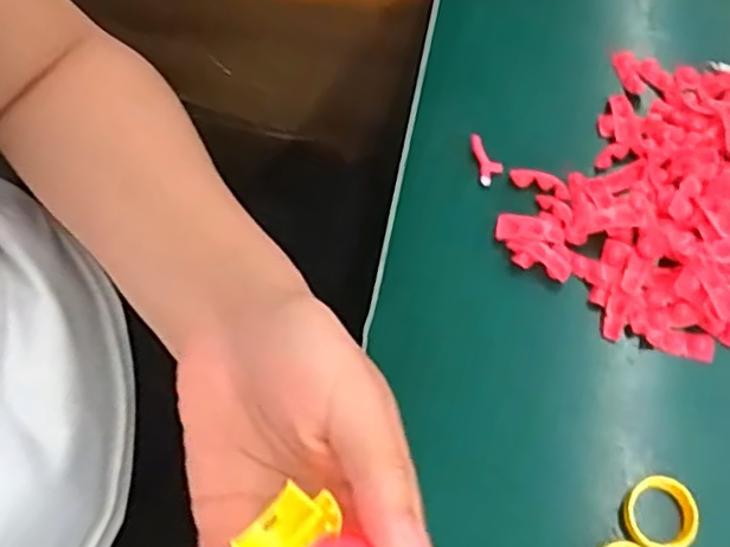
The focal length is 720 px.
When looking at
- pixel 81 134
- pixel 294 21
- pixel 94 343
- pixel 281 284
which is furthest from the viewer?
pixel 294 21

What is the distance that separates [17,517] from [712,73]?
37.8 centimetres

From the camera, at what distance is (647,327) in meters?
0.29

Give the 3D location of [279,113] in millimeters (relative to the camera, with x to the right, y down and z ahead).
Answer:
(-65, -125, 572)

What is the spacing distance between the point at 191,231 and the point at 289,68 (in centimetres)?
27.2

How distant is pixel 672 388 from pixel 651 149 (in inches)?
4.34

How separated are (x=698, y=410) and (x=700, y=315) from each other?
0.04 meters

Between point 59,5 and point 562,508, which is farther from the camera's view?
point 59,5

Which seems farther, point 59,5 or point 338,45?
point 338,45

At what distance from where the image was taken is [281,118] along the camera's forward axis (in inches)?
22.70

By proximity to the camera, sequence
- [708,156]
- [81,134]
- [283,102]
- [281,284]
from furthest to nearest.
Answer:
[283,102], [81,134], [708,156], [281,284]

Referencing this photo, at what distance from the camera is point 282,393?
23.8cm

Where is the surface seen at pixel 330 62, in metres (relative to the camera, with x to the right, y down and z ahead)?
(-0.024, -0.151, 0.515)

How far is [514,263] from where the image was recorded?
1.033 feet

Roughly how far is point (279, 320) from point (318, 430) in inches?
1.55

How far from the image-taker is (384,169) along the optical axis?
582 millimetres

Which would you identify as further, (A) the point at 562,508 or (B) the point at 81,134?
(B) the point at 81,134

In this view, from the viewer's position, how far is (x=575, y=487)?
0.28 meters

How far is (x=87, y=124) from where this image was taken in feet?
1.14

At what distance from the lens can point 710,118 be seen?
0.32 m

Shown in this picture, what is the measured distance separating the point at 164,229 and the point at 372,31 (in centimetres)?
24.7

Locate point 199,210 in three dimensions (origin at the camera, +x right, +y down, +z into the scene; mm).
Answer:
(-65, -26, 305)

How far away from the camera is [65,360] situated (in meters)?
0.37
